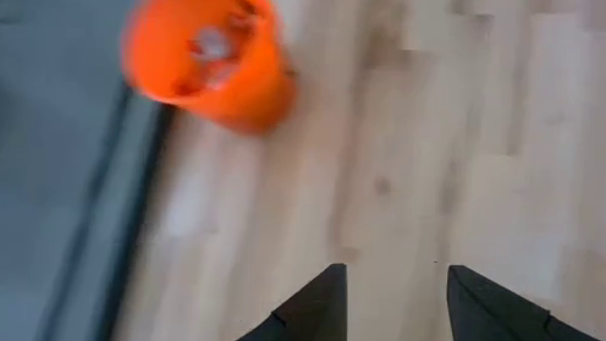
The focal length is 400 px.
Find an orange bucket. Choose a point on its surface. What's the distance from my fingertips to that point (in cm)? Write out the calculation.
Where the fingertips would meet: at (399, 281), depth ≈ 11.0 cm
Orange bucket: at (205, 62), depth ≈ 40.7 cm
Ahead = object depth − fingertip depth = 40.7 − 11.0 = 29.7 cm
Right of the fingertips ≈ -17.2 cm
Down from the fingertips ≈ -17.4 cm
Straight-line distance = √(ahead² + right² + down²) = √(29.7² + (-17.2)² + (-17.4)²) = 38.5 cm
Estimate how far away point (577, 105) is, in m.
0.37
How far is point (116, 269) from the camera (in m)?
0.45
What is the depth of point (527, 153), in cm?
37.6
